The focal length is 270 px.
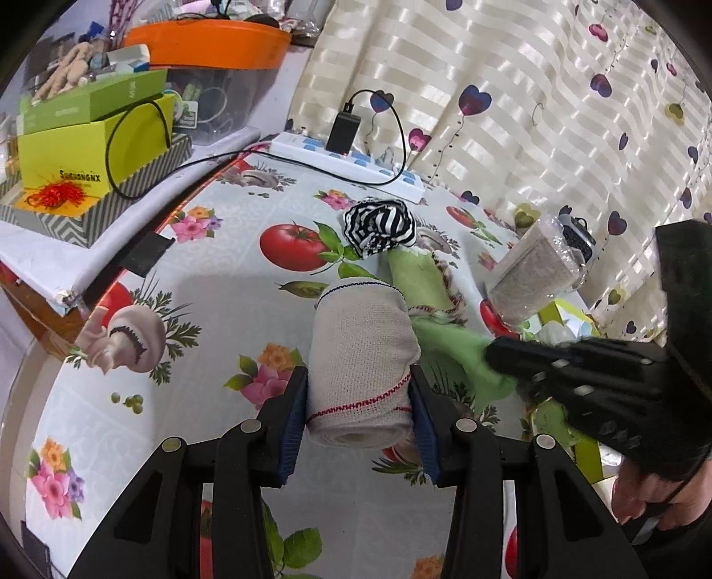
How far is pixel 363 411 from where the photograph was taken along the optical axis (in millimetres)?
87

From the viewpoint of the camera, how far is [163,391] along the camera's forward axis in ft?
0.427

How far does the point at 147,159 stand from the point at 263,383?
1.052 feet

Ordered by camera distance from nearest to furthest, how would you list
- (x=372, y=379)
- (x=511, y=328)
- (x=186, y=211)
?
(x=372, y=379)
(x=186, y=211)
(x=511, y=328)

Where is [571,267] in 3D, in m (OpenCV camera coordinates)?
(0.230, -0.037, 0.223)

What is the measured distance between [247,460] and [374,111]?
0.531 m

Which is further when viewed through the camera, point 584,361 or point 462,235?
point 462,235

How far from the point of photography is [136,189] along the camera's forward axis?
0.211 meters

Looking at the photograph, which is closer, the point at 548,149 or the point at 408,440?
the point at 408,440

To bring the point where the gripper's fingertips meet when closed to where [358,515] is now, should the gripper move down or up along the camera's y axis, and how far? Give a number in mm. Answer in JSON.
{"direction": "down", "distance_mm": 90}

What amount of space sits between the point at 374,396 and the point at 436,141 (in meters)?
0.524

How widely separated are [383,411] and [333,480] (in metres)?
0.084

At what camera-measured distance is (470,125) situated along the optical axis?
0.405 meters

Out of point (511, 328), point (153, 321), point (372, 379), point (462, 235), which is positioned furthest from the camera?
point (462, 235)

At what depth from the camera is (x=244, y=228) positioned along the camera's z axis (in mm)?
243

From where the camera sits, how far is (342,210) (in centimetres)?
32.2

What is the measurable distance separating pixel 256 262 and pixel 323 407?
0.166 meters

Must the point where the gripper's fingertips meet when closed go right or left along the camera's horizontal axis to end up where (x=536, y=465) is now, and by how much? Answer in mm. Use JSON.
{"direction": "right", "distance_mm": 51}

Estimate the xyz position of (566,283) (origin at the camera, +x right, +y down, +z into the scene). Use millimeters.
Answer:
(227, -20, 231)

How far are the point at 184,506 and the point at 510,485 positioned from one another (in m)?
0.229

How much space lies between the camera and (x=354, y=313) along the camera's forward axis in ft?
0.379

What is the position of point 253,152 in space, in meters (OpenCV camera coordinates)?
(-0.157, -0.230, 0.355)

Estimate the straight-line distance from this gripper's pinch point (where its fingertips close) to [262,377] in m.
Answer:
0.068

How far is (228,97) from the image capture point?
1.085 ft

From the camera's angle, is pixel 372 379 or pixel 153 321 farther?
pixel 153 321

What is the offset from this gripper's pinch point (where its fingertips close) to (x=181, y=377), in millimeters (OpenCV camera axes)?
(-107, 12, 10)

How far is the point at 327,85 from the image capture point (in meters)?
0.399
